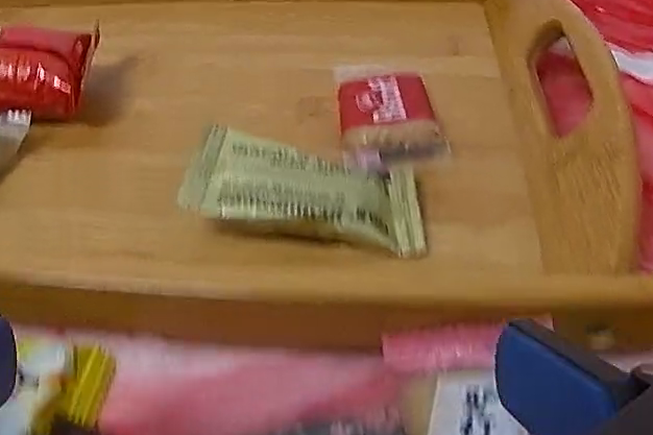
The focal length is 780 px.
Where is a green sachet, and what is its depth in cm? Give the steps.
Pixel: (241, 179)
Edges: (189, 167), (422, 220)
Size in pixels = √((422 − 189)² + (220 − 167)²) = 239 px
Physical size ≈ 7.7 cm
Depth = focal length × physical size ÷ size in pixels = 780 × 7.7 ÷ 239 = 25.1 cm
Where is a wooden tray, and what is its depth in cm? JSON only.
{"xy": [85, 237], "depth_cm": 25.8}
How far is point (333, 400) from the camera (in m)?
0.20
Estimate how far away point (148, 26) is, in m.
0.41
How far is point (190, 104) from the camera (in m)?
0.33
